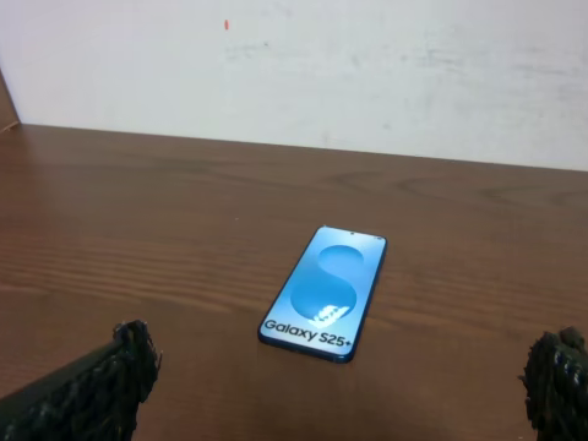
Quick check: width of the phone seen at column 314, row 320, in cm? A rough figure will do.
7 cm
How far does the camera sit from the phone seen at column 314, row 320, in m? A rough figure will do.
0.31 m
